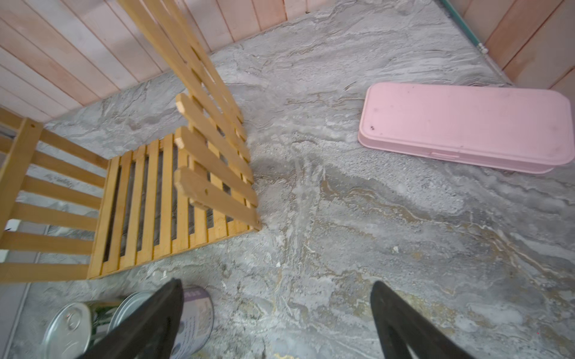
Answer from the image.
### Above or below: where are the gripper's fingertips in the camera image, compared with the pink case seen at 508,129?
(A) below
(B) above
A

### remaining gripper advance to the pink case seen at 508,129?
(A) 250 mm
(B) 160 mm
B

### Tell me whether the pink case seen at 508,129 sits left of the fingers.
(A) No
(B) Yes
A

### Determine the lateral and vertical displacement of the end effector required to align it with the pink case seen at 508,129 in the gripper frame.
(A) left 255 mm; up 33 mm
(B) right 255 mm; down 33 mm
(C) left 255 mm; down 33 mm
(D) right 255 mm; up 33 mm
D

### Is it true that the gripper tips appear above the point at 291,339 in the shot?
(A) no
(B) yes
B

